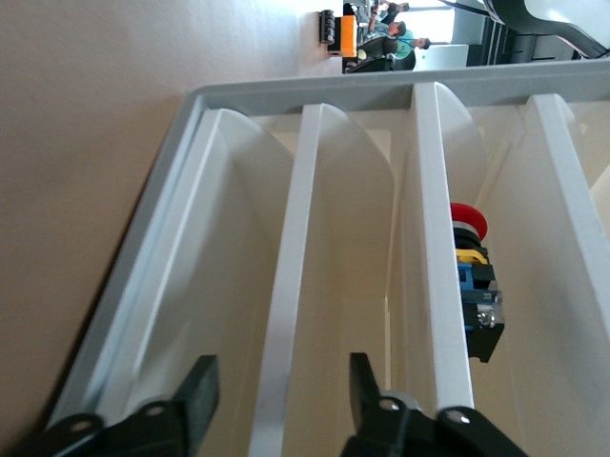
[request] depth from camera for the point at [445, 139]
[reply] Around 23.0 centimeters.
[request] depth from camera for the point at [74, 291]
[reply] Around 15.6 centimeters.
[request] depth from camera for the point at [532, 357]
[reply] Around 19.0 centimeters.
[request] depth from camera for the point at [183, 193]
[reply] Around 20.5 centimeters.
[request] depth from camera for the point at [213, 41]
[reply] Around 27.8 centimeters.
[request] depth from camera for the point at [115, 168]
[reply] Around 17.8 centimeters.
